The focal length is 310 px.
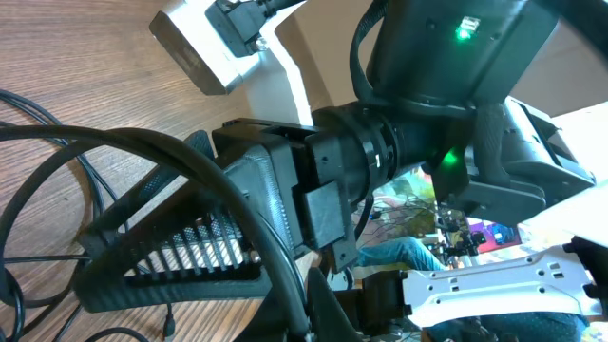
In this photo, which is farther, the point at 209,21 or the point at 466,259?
the point at 466,259

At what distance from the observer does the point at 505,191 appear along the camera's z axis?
169mm

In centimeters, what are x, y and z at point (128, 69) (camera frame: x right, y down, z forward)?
(-18.9, -11.0, 32.8)

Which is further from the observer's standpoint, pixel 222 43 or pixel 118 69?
pixel 118 69

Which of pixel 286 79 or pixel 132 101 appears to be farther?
pixel 132 101

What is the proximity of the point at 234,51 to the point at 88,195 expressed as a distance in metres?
0.214

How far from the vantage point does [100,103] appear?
0.955 feet

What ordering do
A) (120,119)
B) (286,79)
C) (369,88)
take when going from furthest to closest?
1. (120,119)
2. (369,88)
3. (286,79)

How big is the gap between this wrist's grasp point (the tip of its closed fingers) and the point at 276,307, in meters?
0.030

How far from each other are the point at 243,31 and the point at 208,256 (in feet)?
0.298

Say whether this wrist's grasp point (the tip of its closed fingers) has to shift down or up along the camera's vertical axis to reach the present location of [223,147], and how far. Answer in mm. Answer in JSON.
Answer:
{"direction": "up", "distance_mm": 46}

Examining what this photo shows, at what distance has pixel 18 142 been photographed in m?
0.228

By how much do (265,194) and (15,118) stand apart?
239 mm

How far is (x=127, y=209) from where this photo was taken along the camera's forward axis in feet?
0.482

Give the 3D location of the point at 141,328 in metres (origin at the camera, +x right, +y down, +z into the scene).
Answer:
(-0.143, 0.137, 0.267)

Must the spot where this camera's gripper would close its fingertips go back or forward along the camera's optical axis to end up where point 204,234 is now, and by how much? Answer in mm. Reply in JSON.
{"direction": "forward", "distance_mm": 20}

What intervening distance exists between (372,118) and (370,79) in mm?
24

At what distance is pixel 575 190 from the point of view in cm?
18.6

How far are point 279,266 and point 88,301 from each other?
80 mm

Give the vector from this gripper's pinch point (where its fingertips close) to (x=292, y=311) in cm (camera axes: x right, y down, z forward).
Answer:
(-0.2, -0.3, -2.8)

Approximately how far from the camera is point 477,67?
141mm

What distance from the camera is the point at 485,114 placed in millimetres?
161

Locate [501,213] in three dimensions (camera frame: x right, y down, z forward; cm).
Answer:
(11.7, 2.5, 18.2)

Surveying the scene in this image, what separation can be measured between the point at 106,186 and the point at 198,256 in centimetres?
20.9

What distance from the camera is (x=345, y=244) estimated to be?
138 mm

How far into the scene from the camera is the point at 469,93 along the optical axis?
15.4cm

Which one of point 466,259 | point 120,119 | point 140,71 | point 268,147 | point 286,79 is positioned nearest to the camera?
point 268,147
